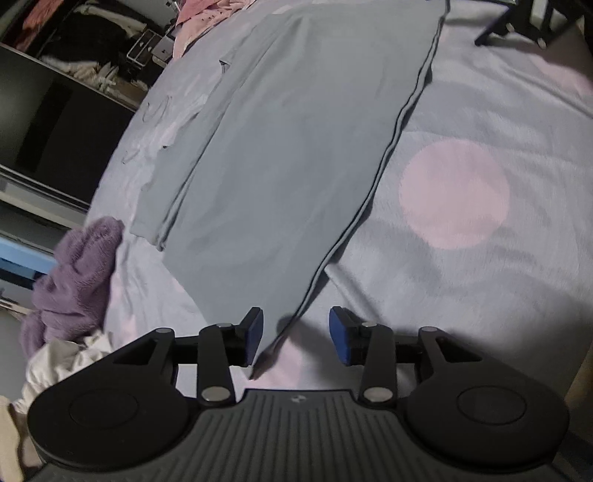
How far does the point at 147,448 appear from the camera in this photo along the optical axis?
3.8cm

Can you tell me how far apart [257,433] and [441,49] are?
28.1cm

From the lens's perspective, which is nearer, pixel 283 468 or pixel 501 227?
pixel 283 468

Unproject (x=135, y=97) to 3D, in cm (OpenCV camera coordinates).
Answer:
(-146.0, -135.6, 189.4)

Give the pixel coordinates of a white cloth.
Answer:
[56, 363]

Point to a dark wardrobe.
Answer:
[56, 130]

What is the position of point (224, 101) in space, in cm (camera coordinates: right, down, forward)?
(-10.4, -20.7, 34.1)

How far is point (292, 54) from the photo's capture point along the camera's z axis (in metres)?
0.291

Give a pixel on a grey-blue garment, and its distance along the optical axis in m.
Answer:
(289, 156), 0.232 m

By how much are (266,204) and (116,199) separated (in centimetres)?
69.2

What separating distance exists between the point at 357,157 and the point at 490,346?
15.2 centimetres

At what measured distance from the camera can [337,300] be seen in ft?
0.560

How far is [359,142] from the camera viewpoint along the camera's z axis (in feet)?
0.635

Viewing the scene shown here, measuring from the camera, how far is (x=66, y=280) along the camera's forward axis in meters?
0.417

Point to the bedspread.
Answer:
(482, 111)

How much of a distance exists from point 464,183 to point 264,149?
0.180 meters

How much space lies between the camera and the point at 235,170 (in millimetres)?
268

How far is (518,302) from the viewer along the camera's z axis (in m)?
0.106

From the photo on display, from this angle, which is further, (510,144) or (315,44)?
(315,44)

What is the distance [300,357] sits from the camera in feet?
0.574

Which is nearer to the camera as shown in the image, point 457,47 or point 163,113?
point 457,47

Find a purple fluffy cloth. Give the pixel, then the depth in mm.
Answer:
(74,274), 419 mm
